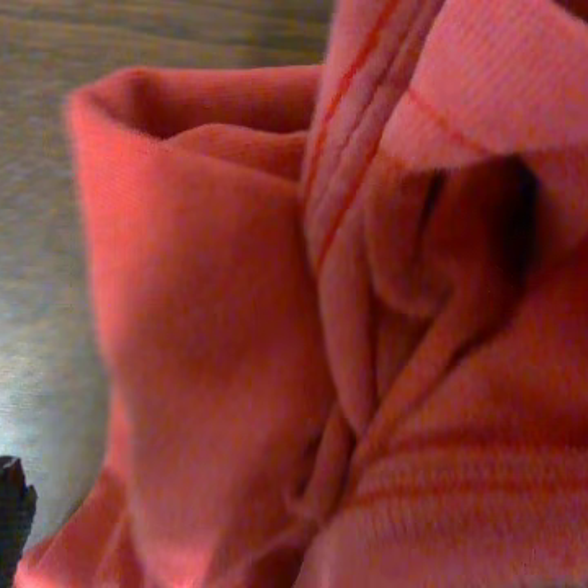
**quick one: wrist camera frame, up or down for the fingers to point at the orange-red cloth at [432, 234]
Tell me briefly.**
That's a move up.

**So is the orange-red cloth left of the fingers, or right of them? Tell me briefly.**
The orange-red cloth? right.

